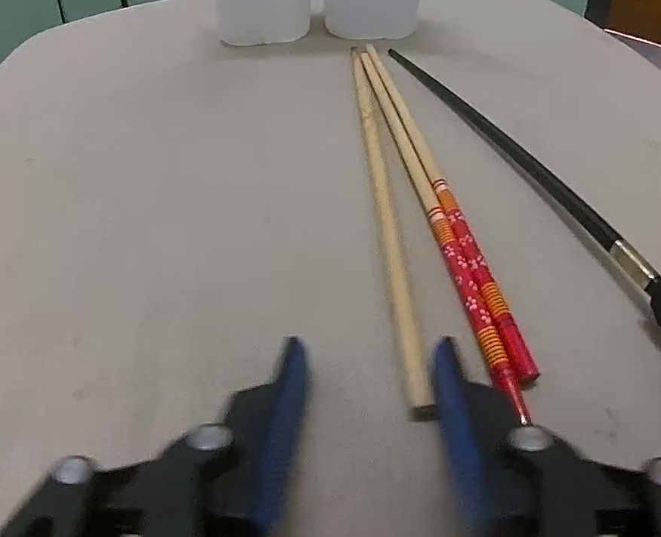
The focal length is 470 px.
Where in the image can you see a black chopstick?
(520, 153)

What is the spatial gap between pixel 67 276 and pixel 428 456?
0.453 feet

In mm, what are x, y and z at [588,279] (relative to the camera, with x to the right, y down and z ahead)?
(90, 5, 146)

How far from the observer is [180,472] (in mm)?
69

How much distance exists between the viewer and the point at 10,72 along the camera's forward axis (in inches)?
12.14

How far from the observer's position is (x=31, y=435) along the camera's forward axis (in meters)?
0.113

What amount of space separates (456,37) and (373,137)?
0.523ft

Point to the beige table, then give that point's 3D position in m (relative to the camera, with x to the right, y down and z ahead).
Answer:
[103, 214], at (-0.095, -0.021, 0.177)

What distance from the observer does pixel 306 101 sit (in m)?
0.229

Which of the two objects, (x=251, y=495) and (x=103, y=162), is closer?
(x=251, y=495)

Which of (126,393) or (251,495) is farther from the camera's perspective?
(126,393)

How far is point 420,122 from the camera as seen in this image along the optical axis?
21.5 centimetres

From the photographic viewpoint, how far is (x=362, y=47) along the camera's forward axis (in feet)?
0.920

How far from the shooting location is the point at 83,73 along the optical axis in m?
0.280

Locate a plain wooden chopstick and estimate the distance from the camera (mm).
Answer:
(384, 214), 168 mm

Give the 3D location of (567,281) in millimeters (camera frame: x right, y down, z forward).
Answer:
(81, 5, 146)

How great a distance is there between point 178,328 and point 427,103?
168mm

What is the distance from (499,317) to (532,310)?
16 millimetres

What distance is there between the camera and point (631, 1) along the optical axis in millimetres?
1704

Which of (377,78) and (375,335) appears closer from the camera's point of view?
(375,335)
